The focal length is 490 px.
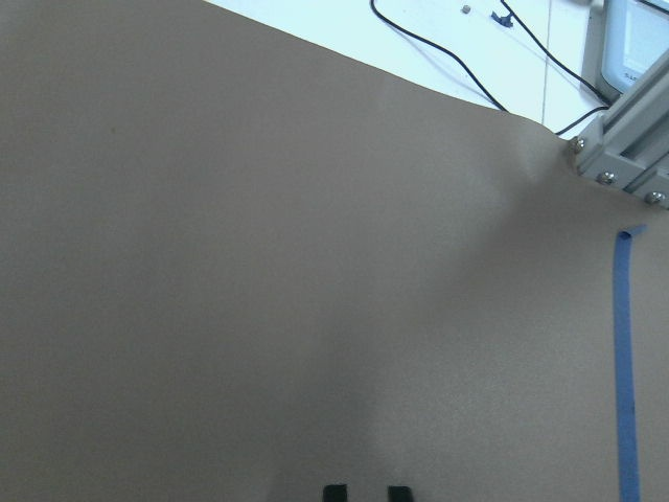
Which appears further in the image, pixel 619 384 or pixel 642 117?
pixel 642 117

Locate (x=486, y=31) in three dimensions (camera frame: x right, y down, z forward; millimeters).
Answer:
(170, -248, 543)

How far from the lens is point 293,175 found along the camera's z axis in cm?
25.4

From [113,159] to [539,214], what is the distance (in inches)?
9.04

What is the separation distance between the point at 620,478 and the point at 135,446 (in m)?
0.204

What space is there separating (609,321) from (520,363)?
63mm

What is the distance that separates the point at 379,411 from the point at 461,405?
3.8cm

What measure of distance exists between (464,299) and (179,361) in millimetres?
136

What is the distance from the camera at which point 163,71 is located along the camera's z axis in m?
0.268

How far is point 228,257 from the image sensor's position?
0.730 ft

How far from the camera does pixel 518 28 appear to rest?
56.1cm

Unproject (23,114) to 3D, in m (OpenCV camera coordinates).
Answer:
(-0.151, -0.068, 0.235)

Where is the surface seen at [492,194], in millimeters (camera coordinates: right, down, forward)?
(90, -34, 278)

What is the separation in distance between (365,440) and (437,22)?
1.573ft

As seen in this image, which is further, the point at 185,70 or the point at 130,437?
the point at 185,70

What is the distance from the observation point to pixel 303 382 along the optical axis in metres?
0.203

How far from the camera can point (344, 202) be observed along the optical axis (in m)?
0.252

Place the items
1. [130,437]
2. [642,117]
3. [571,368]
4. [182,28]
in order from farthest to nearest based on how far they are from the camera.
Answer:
[182,28], [642,117], [571,368], [130,437]

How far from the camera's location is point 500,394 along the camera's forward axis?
0.721 ft

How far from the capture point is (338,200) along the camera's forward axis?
0.827ft

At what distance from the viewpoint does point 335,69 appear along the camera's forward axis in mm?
300

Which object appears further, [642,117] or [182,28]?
[182,28]

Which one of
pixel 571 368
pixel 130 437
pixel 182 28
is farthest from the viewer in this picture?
pixel 182 28
